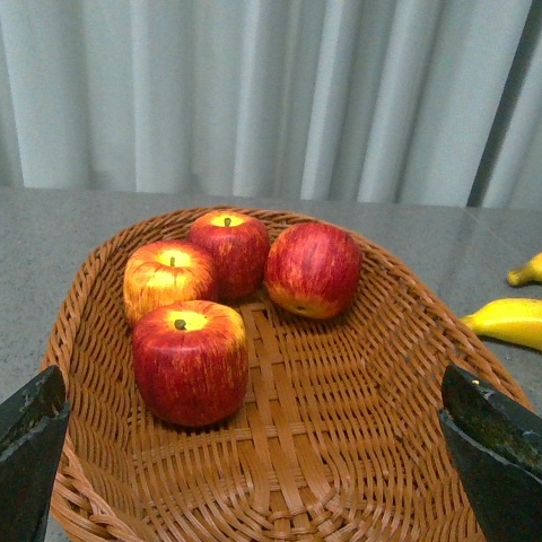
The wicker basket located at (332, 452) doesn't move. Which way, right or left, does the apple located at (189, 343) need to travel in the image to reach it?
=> Right
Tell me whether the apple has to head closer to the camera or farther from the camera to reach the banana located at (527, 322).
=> Farther
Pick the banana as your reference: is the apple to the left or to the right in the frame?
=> Left
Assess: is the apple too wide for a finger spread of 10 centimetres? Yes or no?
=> No
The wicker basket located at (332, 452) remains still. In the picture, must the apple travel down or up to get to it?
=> Down
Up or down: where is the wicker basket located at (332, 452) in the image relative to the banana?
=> Down
